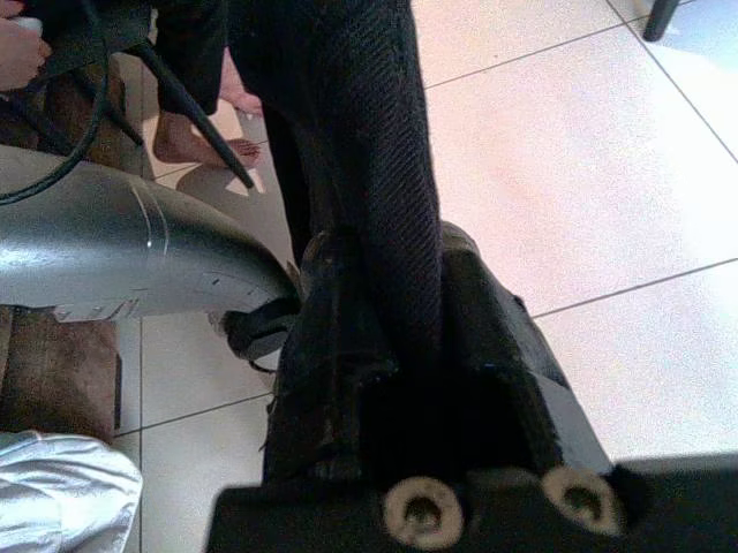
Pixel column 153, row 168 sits 1143 millimeters from the camera.
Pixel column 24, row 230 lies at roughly 230 millimeters from the camera.
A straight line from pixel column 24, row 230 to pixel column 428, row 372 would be 253 millimeters long.
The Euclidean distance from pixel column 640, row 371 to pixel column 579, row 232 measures 247 millimeters.
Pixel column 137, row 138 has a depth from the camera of 1180 millimeters.
